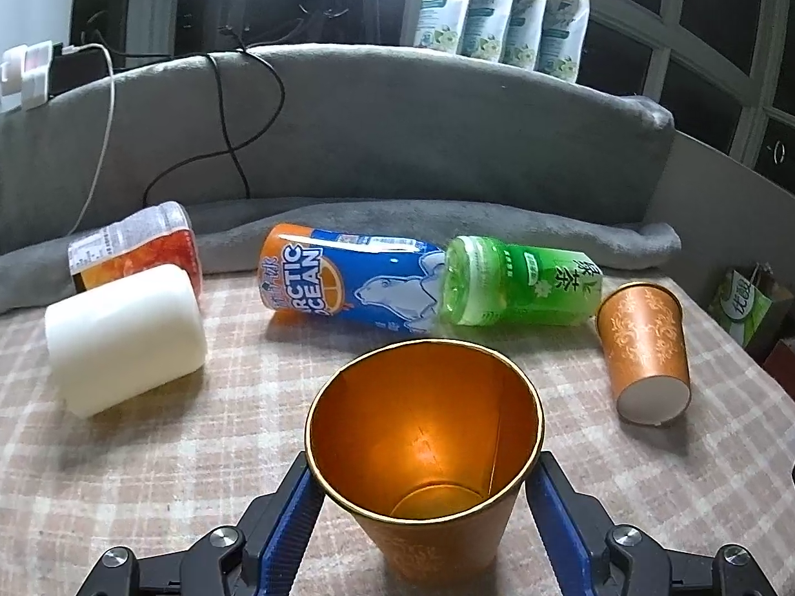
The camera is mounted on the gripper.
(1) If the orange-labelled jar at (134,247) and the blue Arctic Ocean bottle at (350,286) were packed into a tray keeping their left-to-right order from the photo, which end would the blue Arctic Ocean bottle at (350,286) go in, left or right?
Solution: right
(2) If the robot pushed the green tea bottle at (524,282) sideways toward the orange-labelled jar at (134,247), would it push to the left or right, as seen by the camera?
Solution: left
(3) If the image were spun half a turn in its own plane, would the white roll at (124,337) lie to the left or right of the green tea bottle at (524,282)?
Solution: right
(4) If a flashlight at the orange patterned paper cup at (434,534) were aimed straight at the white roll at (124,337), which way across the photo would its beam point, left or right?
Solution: left
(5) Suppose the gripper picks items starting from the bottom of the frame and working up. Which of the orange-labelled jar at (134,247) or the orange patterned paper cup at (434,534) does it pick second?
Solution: the orange-labelled jar
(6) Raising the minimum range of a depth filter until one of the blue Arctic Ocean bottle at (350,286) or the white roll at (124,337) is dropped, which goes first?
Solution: the white roll
